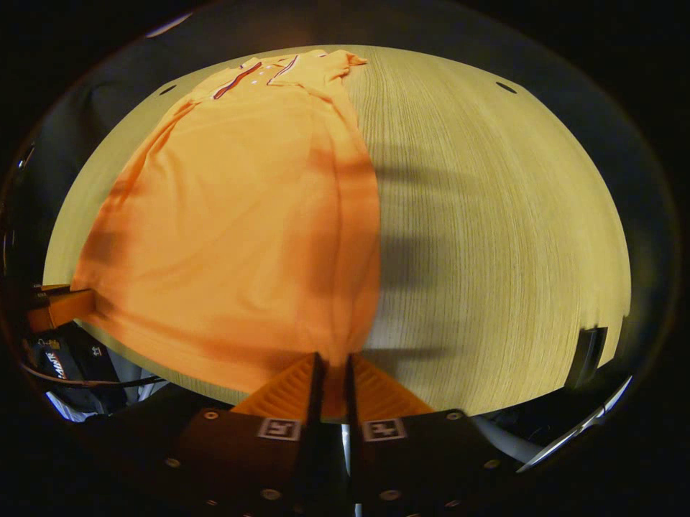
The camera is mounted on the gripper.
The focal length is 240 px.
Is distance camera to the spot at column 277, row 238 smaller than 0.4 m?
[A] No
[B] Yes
B
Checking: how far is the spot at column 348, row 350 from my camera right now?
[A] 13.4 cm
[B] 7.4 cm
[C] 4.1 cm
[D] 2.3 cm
A
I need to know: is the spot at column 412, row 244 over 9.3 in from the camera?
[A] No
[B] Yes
A
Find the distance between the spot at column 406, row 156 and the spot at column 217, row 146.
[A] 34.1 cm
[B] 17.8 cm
B
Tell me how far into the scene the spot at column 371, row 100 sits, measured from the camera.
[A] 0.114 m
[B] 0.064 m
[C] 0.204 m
C
